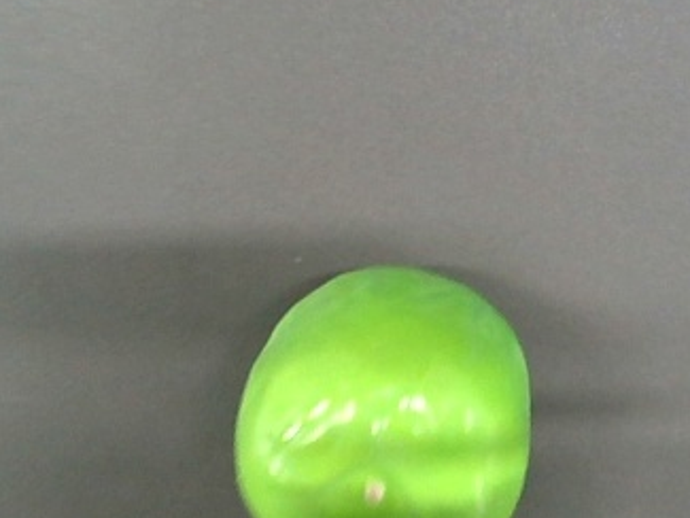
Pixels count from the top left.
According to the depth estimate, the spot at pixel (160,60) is 23.4 centimeters from the camera.
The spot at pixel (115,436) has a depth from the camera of 26.2 centimeters.
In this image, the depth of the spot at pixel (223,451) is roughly 25.9 centimeters.
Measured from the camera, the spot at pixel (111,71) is 23.6 centimeters away.
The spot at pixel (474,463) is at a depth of 17.8 centimeters.
